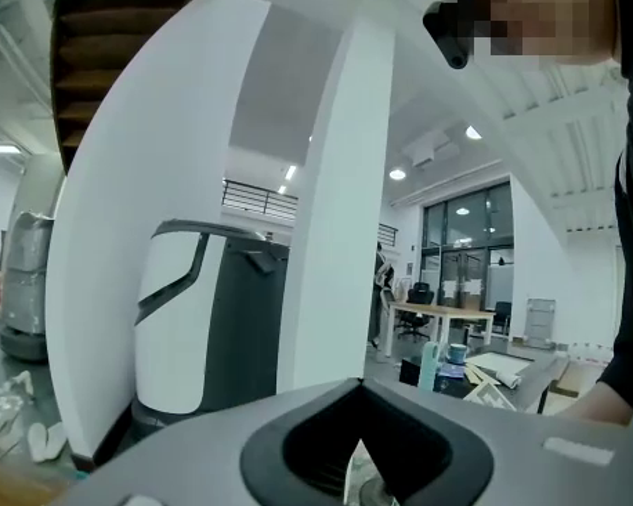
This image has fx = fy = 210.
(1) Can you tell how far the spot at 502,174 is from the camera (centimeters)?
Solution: approximately 416 cm
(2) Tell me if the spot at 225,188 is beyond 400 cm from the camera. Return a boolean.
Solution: true
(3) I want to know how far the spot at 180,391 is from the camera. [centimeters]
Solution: approximately 70 cm
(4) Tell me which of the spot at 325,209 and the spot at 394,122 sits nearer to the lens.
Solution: the spot at 325,209
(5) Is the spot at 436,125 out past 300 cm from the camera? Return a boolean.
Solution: true
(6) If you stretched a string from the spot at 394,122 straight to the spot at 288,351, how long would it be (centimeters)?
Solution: approximately 584 cm
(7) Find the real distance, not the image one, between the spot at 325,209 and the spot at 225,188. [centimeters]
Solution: approximately 662 cm
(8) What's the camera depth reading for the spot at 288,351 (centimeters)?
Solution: approximately 54 cm
